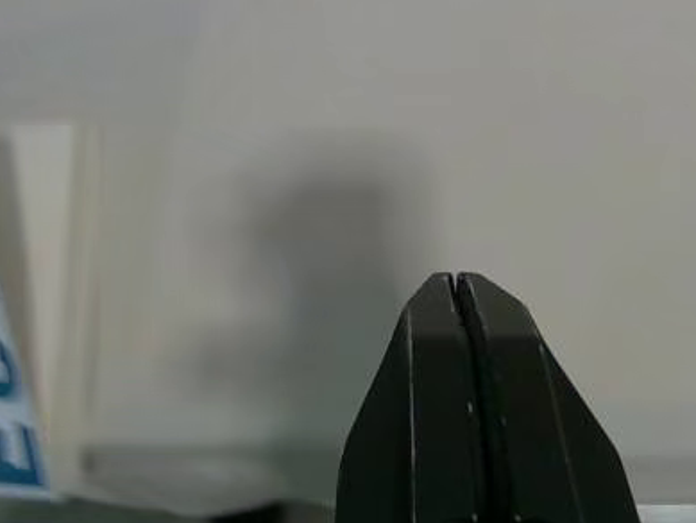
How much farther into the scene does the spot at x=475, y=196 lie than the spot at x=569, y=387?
17.2 cm
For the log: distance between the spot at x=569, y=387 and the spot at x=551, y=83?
19.4 cm
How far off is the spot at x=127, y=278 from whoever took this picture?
27.8 cm
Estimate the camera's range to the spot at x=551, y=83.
25.0 cm
